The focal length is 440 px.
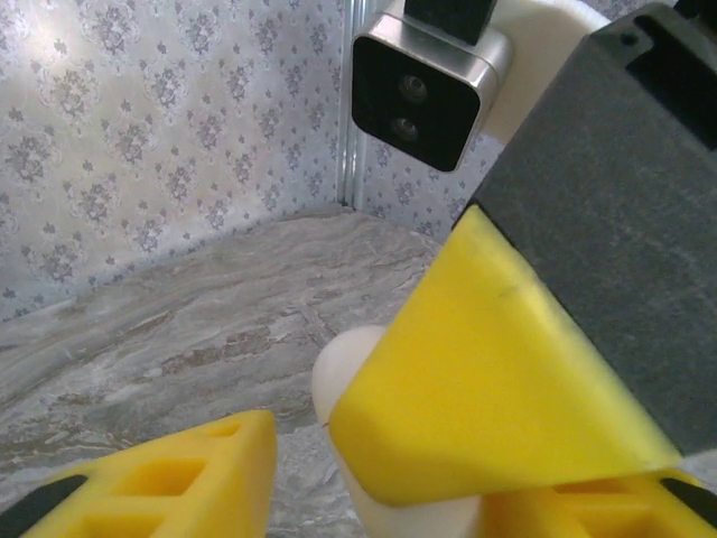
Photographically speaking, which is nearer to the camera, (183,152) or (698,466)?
(698,466)

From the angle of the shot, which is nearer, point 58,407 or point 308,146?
point 58,407

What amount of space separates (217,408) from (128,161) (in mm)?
352

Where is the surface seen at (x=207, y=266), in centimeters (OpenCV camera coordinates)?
(-21.0, -0.4, 62.1)

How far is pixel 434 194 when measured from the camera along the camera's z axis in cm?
82.4

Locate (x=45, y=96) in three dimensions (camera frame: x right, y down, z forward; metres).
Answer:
(-0.334, -0.185, 0.467)

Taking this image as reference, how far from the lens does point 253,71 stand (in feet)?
2.195

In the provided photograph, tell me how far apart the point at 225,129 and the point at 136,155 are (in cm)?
14.5

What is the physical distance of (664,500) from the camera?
5.9 cm

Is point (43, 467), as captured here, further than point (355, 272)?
No

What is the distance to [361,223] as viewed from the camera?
792 mm

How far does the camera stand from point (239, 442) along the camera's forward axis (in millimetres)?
75

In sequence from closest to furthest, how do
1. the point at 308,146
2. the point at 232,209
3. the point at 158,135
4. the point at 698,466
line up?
1. the point at 698,466
2. the point at 158,135
3. the point at 232,209
4. the point at 308,146

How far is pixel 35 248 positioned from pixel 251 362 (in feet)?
0.968

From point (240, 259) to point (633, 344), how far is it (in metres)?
0.629

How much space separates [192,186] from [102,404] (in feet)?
1.157

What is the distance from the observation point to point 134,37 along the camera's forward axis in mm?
519

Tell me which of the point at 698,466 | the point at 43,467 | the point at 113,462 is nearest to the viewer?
the point at 113,462

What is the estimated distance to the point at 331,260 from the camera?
26.11 inches

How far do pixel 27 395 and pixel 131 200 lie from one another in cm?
27.7

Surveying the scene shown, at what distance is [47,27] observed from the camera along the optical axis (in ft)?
1.477

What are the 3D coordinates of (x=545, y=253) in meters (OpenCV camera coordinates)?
(0.023, -0.002, 0.054)

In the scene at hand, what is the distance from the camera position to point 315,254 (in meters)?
0.674
